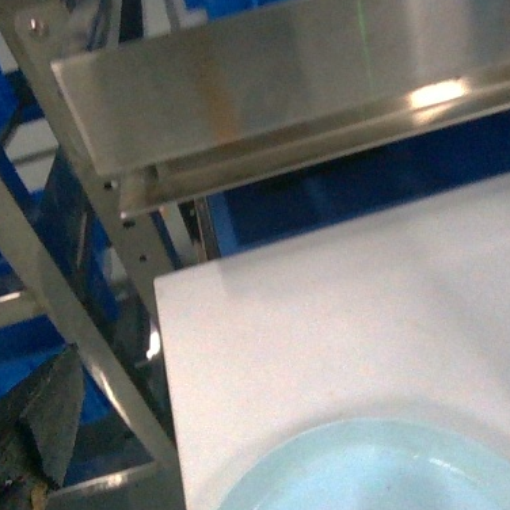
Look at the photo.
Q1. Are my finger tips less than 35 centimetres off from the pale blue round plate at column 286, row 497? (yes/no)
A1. Yes

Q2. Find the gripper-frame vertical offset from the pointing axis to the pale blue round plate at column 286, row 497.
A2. Down: 17.6 centimetres

